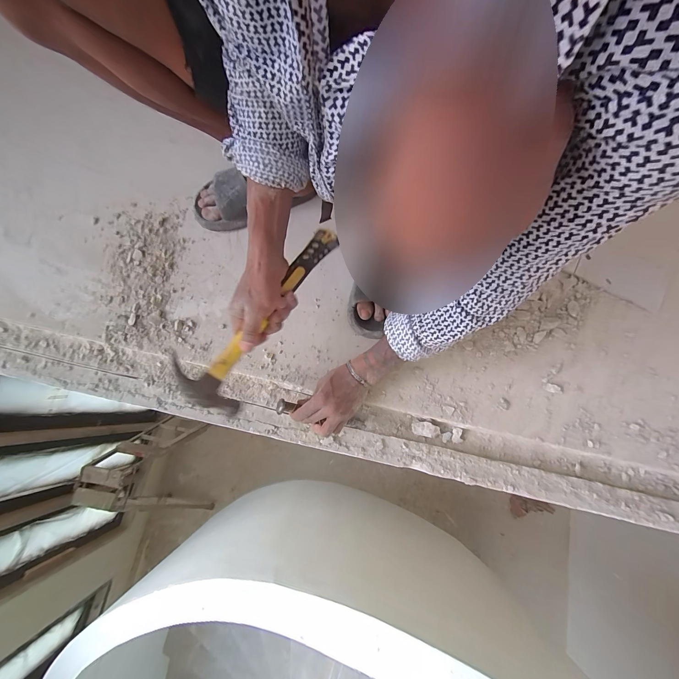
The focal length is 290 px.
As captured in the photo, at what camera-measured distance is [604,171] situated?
177mm

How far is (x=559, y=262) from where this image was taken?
0.875 feet

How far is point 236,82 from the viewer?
0.337m

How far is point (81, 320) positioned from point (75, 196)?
0.303 m

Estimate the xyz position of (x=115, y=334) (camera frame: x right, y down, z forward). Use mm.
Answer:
(-446, -10, 583)

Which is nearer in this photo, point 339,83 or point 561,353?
point 339,83

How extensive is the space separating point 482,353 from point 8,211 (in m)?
1.036

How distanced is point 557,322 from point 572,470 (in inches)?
11.60

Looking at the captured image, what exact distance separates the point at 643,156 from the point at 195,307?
0.634 metres

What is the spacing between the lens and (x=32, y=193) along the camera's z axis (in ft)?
2.082

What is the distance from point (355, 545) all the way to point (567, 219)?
1.815 meters

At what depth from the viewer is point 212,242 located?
0.630 metres

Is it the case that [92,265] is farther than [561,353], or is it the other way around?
[92,265]

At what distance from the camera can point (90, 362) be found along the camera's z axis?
61.5 cm

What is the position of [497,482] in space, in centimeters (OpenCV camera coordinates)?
(29.5, 26.7, 54.7)

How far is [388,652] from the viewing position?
0.796 metres

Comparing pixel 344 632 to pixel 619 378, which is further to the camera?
pixel 344 632

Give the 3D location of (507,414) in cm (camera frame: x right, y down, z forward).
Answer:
(31.1, 13.9, 54.3)

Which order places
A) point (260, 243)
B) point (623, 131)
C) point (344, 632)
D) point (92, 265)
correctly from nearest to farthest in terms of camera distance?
1. point (623, 131)
2. point (260, 243)
3. point (92, 265)
4. point (344, 632)

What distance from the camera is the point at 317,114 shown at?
0.809ft

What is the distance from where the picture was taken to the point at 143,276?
23.78 inches

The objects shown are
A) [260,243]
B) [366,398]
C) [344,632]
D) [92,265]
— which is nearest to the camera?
[260,243]

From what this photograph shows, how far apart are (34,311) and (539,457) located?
107.7 centimetres
